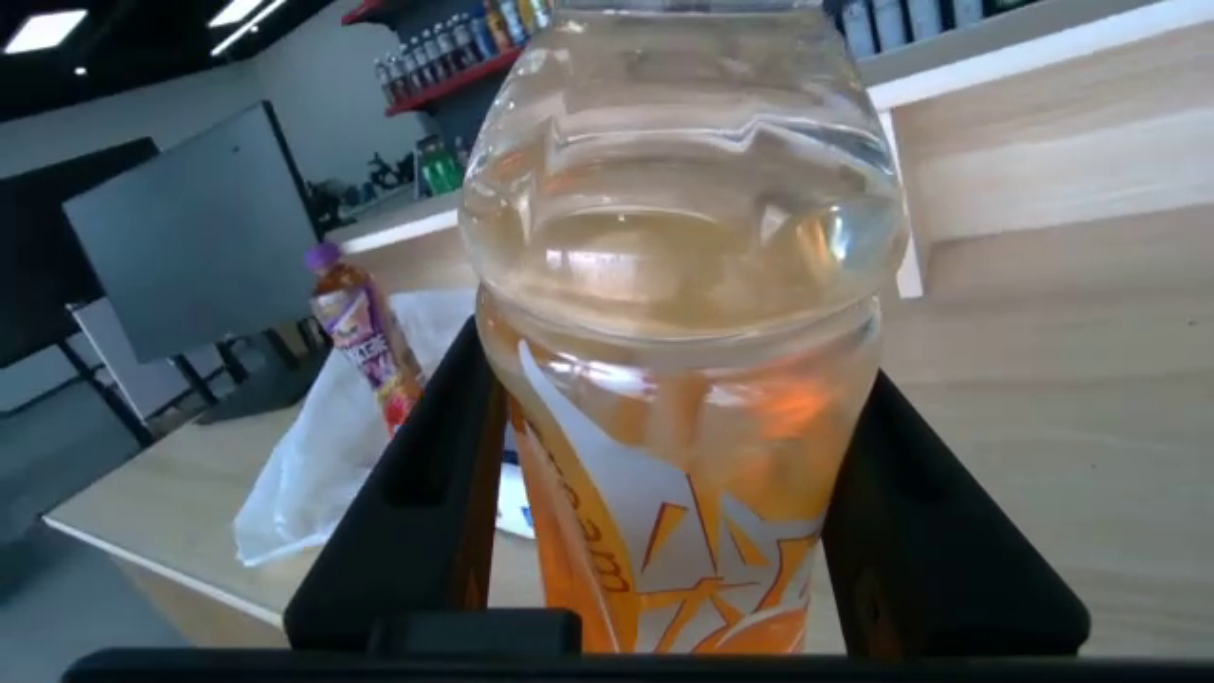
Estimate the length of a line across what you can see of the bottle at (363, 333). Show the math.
Actual span ≈ 6.0 cm
Edge pixels: (339, 349), (393, 315)
Span in pixels = sqrt((393 - 339)^2 + (349 - 315)^2) = 64 px
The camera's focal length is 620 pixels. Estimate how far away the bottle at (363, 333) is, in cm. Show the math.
Distance = focal length * actual span / span in pixels = 620 * 6.0 / 64 = 58.1 cm
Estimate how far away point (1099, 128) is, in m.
0.47
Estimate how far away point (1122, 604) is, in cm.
26.4
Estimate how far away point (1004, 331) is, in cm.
43.6
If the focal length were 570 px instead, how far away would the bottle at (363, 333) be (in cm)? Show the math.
Distance = focal length * actual span / span in pixels = 570 * 6.0 / 64 = 53.4 cm
